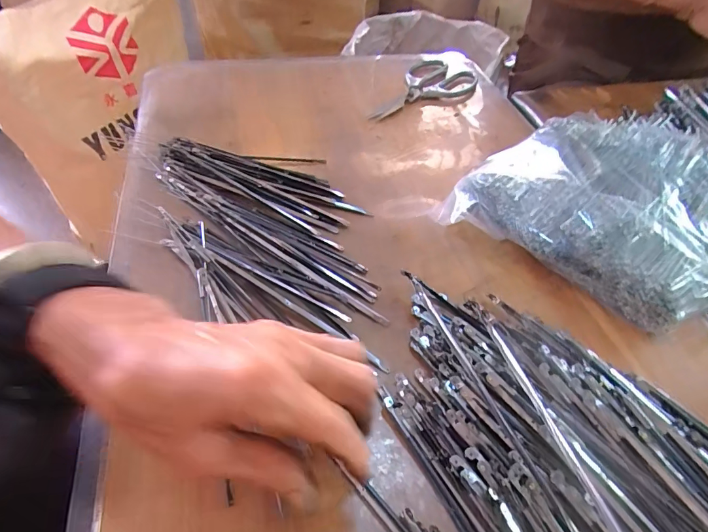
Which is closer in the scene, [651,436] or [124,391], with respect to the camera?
[124,391]

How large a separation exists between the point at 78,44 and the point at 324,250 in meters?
0.598

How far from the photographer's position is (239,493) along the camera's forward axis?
244 mm

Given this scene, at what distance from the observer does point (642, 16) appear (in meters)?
0.638

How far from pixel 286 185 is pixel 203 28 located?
66.8 centimetres

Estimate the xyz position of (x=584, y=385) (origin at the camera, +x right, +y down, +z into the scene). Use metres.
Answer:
(0.146, 0.076, 0.266)

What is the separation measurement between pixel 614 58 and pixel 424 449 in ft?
2.433

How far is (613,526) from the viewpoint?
220mm

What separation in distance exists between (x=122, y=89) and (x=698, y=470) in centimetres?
89.6

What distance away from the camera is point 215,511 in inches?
9.42

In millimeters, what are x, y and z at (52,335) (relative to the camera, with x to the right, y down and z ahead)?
(-135, 31, 189)

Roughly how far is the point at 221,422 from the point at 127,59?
30.19 inches

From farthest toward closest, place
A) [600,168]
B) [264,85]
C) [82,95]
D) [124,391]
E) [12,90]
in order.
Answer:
[82,95]
[12,90]
[264,85]
[600,168]
[124,391]

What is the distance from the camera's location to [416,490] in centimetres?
25.3

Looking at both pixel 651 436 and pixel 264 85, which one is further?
pixel 264 85

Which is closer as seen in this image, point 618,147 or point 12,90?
point 618,147

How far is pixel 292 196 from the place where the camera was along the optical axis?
16.13 inches

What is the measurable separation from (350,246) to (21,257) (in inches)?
9.28

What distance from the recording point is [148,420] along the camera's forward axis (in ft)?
0.574

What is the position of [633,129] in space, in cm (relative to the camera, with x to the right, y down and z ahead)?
(28.4, -13.9, 42.7)

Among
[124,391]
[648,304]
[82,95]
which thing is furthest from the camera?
[82,95]

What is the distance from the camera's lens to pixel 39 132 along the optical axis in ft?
2.296

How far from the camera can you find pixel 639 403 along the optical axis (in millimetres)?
266
